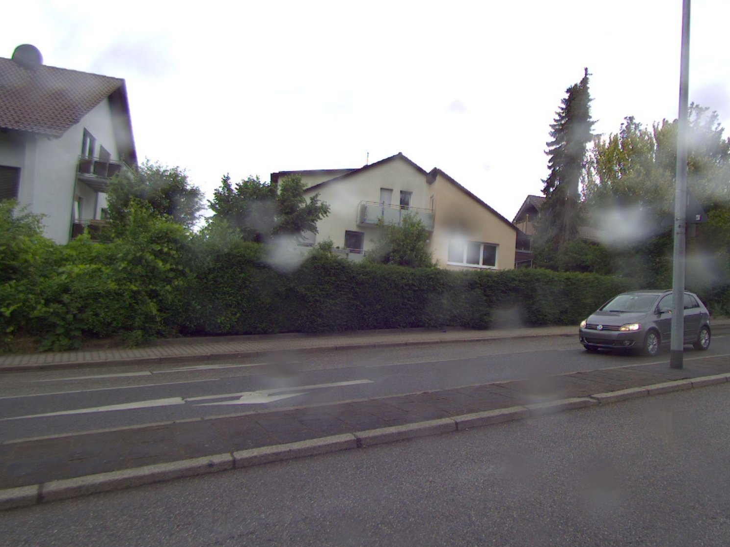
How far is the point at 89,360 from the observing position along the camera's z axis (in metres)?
10.3

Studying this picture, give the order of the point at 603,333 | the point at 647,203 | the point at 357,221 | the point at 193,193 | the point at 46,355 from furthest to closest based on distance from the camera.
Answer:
the point at 357,221, the point at 647,203, the point at 193,193, the point at 603,333, the point at 46,355

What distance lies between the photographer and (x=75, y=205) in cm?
2369

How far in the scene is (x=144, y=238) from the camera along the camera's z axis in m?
13.1

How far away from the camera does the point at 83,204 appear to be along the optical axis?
2430cm

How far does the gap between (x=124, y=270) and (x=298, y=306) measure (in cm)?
479

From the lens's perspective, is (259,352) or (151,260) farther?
(151,260)

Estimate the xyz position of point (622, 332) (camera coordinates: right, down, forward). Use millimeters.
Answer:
(6364, 1410, 11747)

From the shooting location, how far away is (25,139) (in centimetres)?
1846

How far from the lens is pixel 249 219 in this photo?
24605 millimetres

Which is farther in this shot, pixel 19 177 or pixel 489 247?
pixel 489 247

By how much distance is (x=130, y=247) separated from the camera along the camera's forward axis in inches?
499

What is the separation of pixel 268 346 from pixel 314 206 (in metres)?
13.9

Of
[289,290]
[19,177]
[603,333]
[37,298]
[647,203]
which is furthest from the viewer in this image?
[647,203]

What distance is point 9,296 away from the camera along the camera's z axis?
11279 mm

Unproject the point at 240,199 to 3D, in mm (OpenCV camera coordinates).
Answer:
(-6028, -3431, 23722)

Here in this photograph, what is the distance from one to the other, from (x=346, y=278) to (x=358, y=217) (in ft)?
41.7

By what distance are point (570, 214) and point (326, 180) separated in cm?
1534

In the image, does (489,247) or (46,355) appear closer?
(46,355)

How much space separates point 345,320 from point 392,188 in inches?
621

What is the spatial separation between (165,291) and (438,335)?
7961mm

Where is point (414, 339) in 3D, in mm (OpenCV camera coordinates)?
(1497, 1908, 14572)

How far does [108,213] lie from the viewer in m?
15.7
